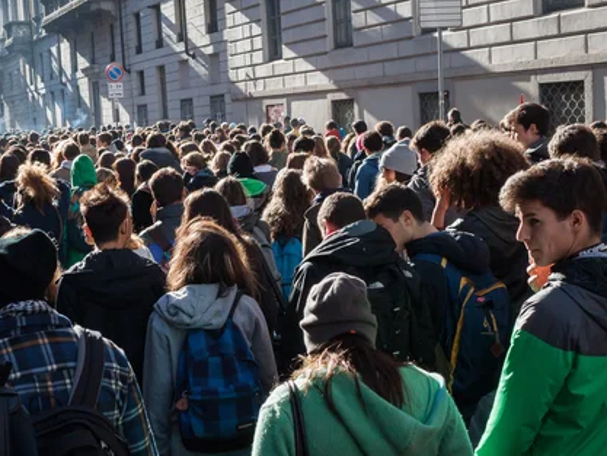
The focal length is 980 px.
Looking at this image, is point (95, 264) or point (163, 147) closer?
point (95, 264)

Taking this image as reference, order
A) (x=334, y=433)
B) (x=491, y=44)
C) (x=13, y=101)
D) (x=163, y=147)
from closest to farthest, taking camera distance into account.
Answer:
(x=334, y=433), (x=163, y=147), (x=491, y=44), (x=13, y=101)

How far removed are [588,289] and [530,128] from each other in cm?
439

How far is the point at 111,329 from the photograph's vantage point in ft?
14.3

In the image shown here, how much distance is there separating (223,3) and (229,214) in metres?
25.3

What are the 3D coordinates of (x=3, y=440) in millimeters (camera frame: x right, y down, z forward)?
(-714, 506, 2297)

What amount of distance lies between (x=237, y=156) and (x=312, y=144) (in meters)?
1.26

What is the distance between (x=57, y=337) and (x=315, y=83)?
71.5 feet

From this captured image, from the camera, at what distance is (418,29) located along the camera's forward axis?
19955 mm

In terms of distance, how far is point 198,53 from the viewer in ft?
105

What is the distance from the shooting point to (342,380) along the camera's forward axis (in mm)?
2594

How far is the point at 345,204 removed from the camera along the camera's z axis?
4.57m

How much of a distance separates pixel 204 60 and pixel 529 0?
16382mm

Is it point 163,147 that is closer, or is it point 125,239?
point 125,239

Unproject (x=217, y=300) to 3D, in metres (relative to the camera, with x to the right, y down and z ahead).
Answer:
(-0.37, 0.31, 4.13)

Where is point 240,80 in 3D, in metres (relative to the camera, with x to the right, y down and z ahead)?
(-1.83, -4.30, 28.54)

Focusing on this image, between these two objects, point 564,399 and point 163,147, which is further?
point 163,147

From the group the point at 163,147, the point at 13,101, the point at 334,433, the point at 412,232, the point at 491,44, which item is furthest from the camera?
the point at 13,101

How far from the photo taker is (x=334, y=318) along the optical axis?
2646 millimetres

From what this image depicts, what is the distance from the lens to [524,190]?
3107 millimetres

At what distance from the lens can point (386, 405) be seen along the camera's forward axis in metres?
2.57

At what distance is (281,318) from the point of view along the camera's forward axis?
4931mm

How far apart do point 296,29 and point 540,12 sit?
30.3 ft
